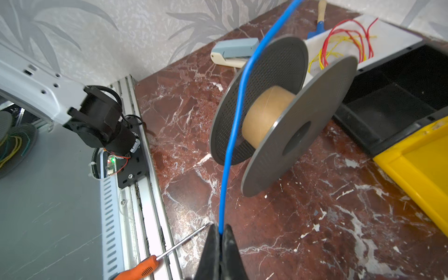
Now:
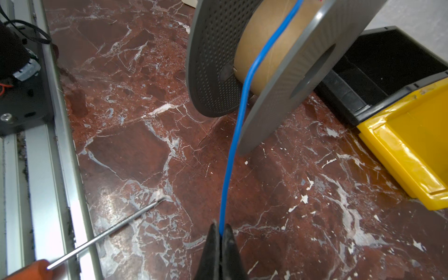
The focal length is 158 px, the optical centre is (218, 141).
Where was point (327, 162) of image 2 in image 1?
[343, 193]
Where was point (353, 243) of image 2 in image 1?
[364, 270]
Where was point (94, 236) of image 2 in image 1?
[174, 244]
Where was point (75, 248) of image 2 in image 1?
[166, 250]
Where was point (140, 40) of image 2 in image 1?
[188, 106]
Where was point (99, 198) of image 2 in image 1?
[174, 221]
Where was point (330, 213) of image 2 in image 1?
[341, 241]
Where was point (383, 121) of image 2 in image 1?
[398, 155]
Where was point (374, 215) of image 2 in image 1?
[394, 247]
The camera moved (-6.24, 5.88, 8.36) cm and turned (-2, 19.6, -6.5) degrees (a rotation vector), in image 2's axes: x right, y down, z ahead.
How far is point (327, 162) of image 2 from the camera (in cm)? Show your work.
Match in image 1: (343, 193)
Lens distortion: small
Without the rotation = (343, 193) rotated by (2, -19.6, 6.5) degrees = (266, 187)
Disparity in x = 266 − 327 = -61 px
Pixels from centre = 266 − 218 = 48 px
Depth = (focal length × move right − pixels from centre × move ahead) ÷ disparity = (158 × (-6.24) − 48 × 8.36) ÷ (-61) = (-985.92 − 401.28) ÷ (-61) = -1387.2 ÷ (-61) = 22.7 cm
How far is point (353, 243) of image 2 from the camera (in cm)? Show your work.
Match in image 1: (364, 270)
Lens distortion: small, but non-square pixels can throw off triangulation
Depth ≈ 18.2 cm
